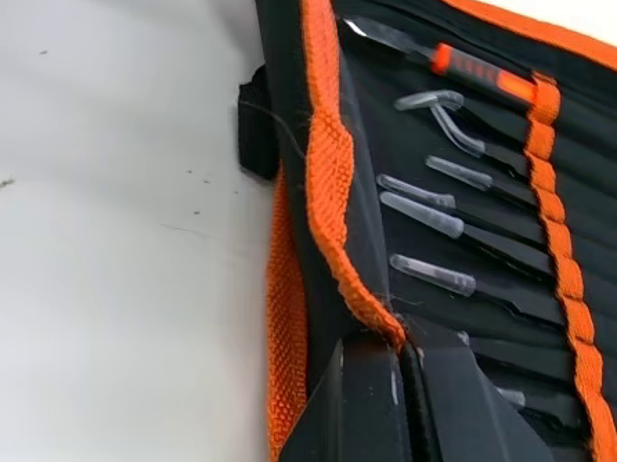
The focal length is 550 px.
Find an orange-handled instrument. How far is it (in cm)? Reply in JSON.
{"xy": [450, 61], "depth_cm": 18.4}
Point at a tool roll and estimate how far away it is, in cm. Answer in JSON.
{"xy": [480, 156], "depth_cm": 18.0}
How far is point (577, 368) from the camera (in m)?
0.150
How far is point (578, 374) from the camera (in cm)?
14.9
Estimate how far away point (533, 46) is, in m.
0.200
